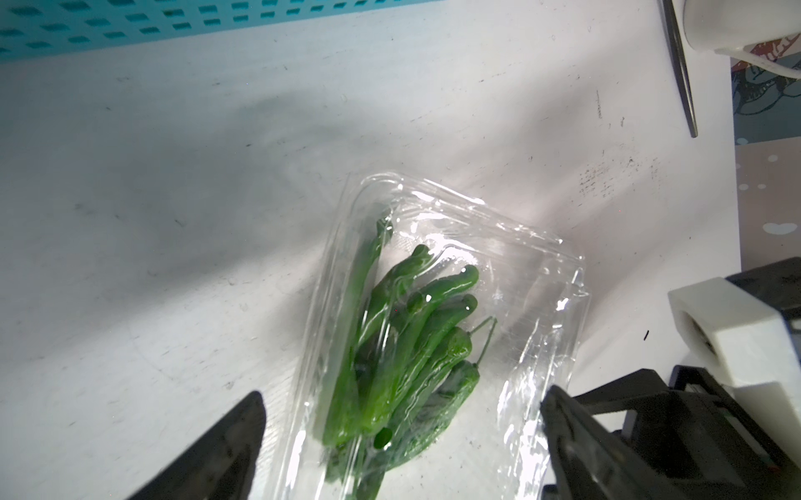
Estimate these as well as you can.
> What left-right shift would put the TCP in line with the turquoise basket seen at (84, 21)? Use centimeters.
10.1 centimeters left
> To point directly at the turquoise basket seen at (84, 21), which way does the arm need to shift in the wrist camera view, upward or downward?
up
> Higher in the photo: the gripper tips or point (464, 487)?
the gripper tips
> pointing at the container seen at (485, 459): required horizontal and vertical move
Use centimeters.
6.7 centimeters right / 14.9 centimeters down
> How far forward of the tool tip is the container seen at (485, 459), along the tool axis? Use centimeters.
6.1 centimeters
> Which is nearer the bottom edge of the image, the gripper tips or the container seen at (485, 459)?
the container seen at (485, 459)
